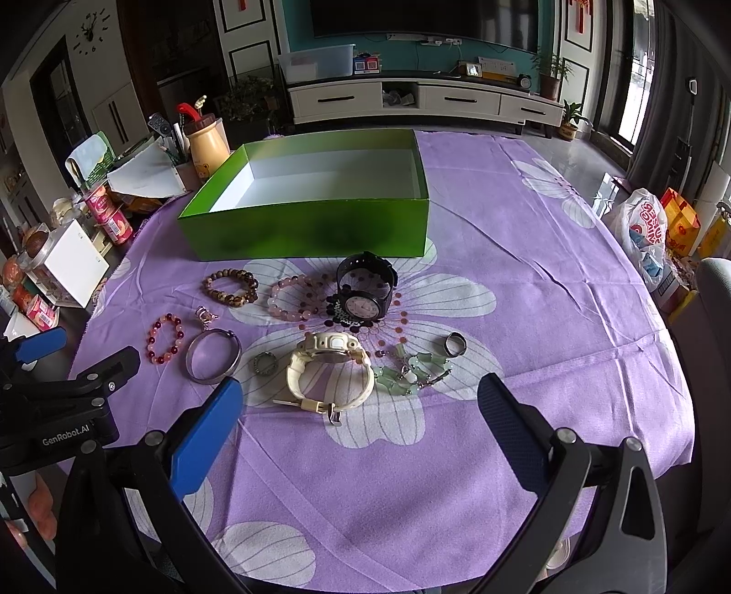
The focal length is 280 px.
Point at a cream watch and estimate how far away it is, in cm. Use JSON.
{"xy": [325, 347], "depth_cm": 19.3}
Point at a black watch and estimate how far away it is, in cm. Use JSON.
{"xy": [359, 306], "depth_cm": 23.8}
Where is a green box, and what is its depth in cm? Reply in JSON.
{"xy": [343, 193], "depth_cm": 37.9}
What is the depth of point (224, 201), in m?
0.359
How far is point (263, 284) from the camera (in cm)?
28.7
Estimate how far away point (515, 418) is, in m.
0.075
